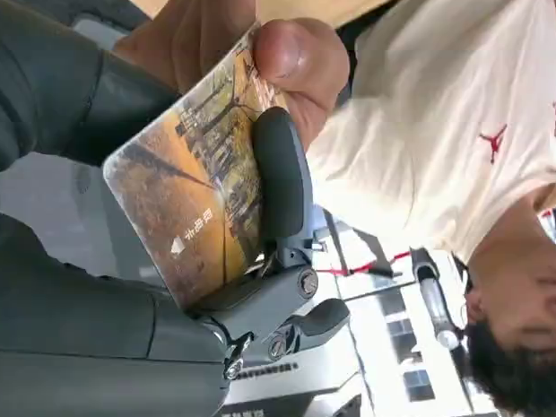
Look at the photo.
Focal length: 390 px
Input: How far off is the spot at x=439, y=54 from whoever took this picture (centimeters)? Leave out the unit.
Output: 56.8
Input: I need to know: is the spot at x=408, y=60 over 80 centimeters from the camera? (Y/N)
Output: N.
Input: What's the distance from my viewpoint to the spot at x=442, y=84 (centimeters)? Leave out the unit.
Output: 55.8
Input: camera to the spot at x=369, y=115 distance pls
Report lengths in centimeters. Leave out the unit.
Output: 58.8
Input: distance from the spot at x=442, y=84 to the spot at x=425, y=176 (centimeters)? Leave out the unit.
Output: 13.2
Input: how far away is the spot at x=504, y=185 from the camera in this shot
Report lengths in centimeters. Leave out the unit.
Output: 60.1
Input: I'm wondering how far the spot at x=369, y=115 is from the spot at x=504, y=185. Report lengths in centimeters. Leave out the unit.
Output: 23.5
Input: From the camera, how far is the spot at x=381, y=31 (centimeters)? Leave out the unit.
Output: 59.2
